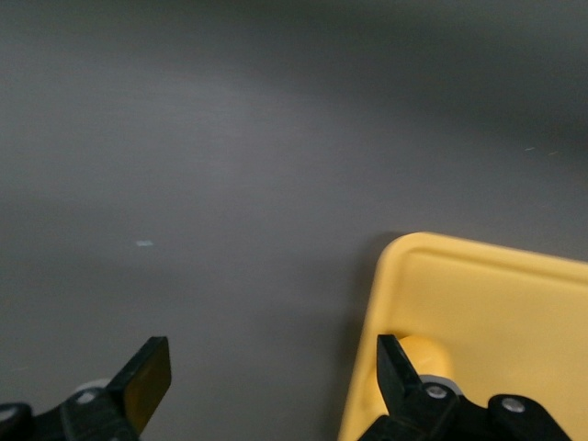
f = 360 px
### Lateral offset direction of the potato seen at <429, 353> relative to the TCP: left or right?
right

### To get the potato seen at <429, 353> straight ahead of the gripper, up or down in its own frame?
Down.

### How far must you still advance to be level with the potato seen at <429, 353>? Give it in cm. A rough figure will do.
Roughly 17 cm.

